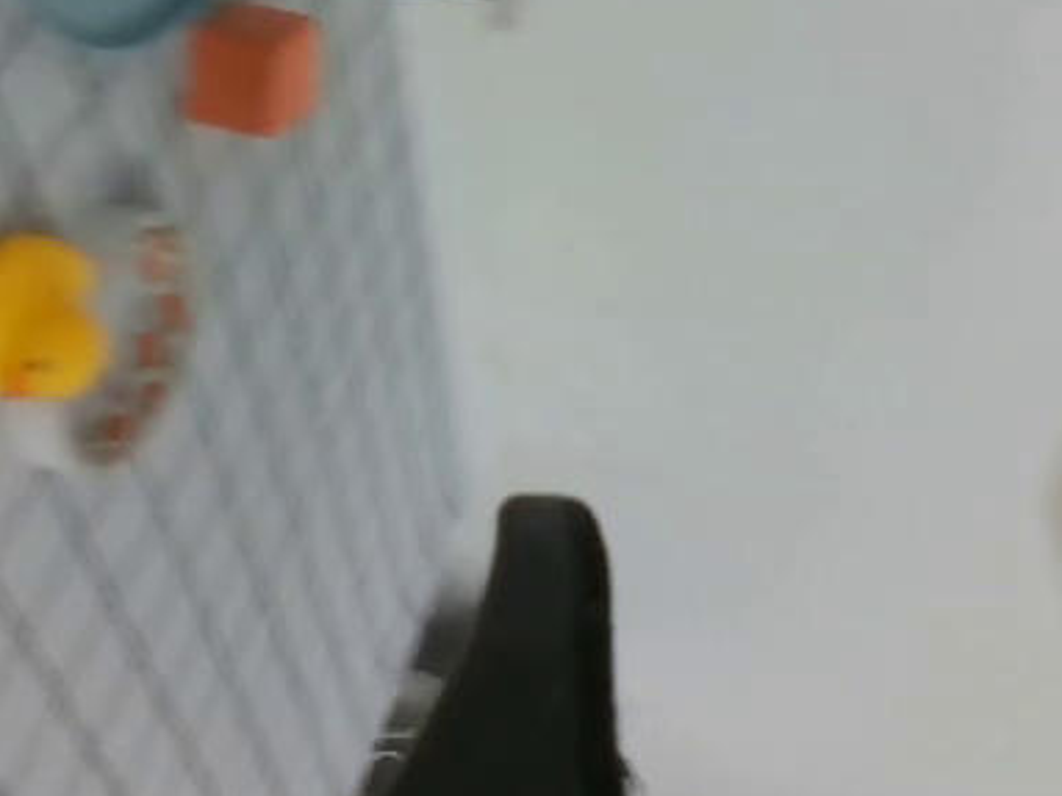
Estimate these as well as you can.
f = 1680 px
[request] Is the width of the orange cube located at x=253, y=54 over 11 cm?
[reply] Nope.
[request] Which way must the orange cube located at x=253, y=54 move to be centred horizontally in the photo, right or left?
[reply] Right.
